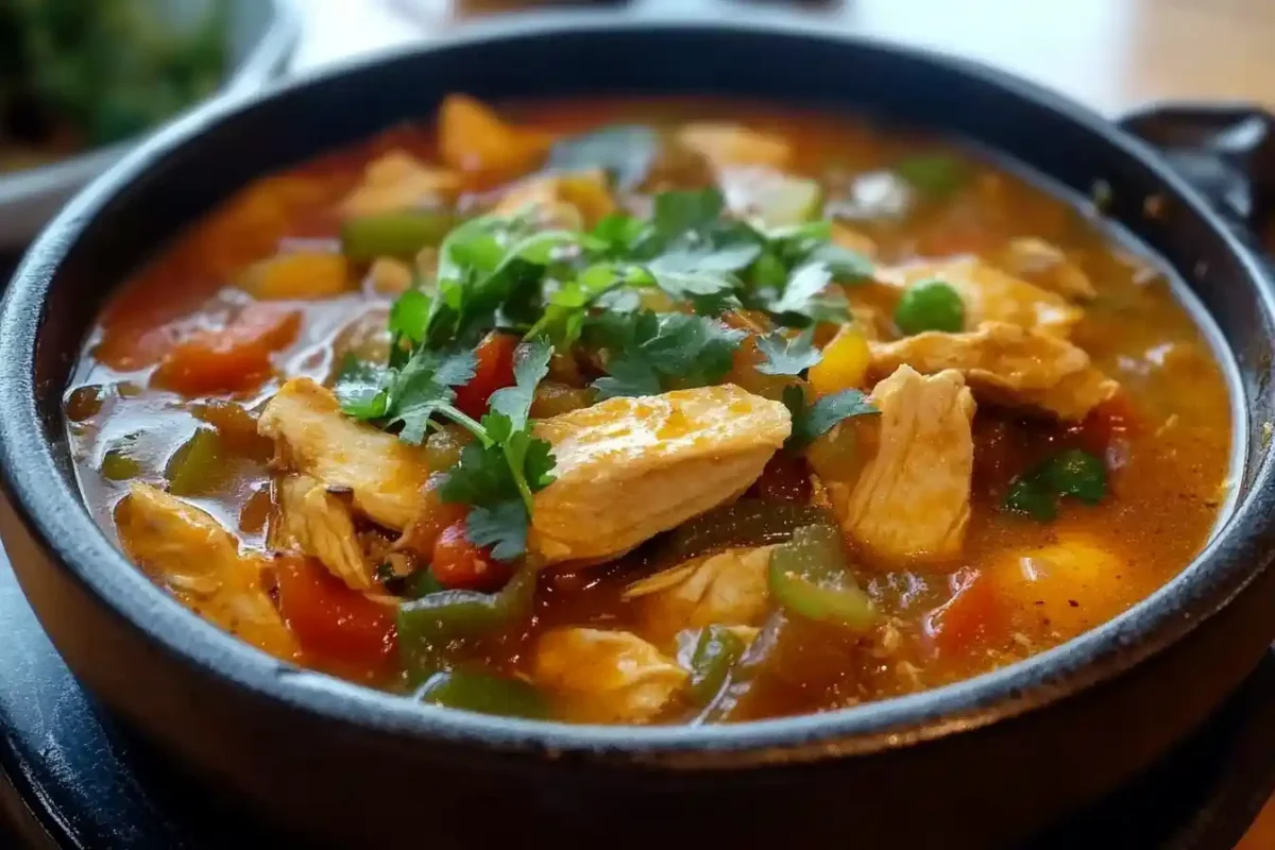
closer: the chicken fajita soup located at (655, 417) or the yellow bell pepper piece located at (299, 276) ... chicken fajita soup
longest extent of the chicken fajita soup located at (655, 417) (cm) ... 17.1
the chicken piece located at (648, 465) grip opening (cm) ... 1.9
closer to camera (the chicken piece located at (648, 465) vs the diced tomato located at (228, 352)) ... chicken piece
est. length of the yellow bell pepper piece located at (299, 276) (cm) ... 1.9
